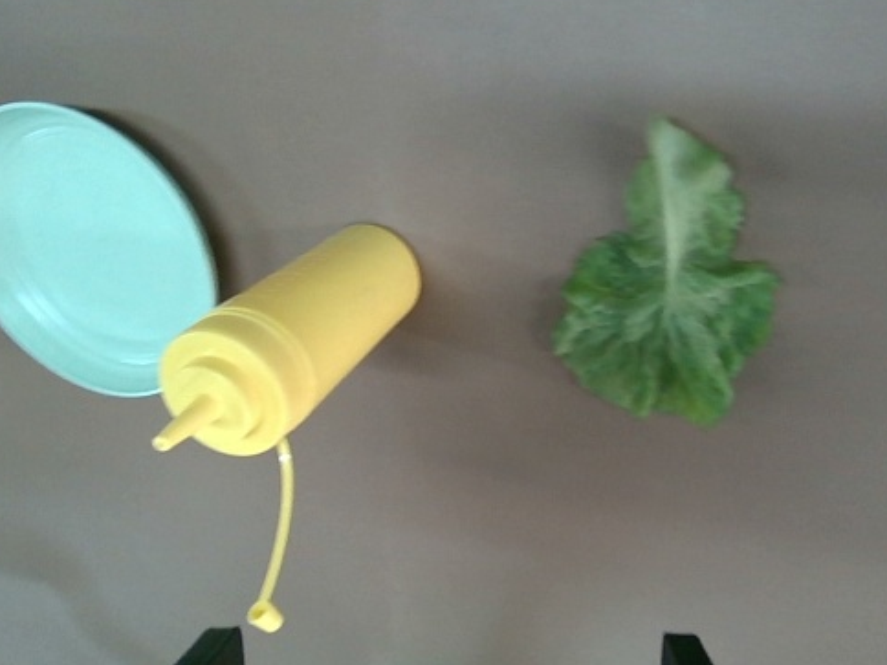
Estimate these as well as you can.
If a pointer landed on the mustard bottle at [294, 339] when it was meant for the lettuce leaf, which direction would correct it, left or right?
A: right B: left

A: right

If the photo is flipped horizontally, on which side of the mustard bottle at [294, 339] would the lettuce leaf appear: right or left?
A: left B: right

A: left

